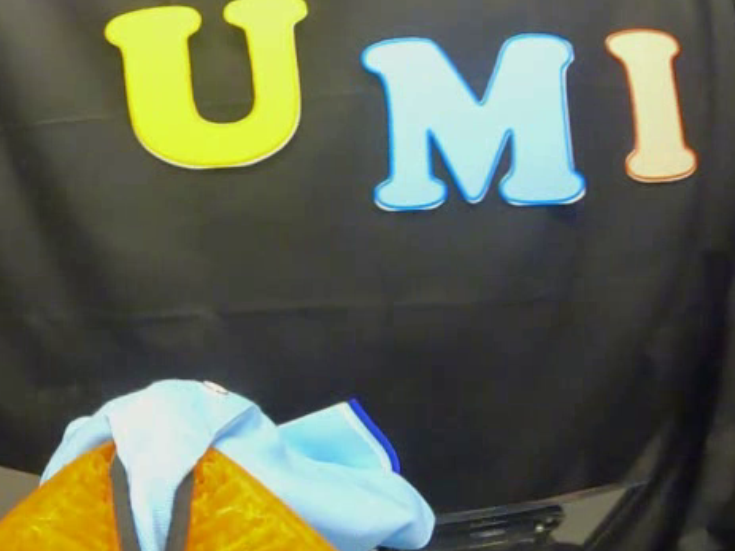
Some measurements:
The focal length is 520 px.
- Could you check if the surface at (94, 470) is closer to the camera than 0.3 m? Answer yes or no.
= Yes
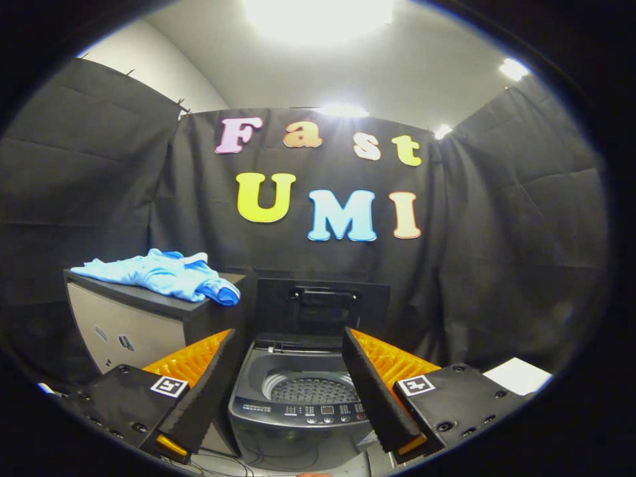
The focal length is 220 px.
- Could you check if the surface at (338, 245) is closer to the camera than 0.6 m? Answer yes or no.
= No
